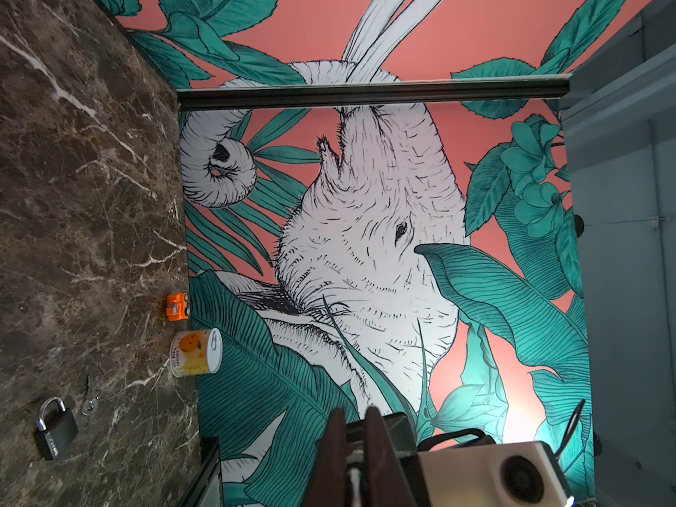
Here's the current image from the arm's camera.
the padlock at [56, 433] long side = 0.051 meters.
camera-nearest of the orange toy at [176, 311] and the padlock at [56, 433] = The padlock.
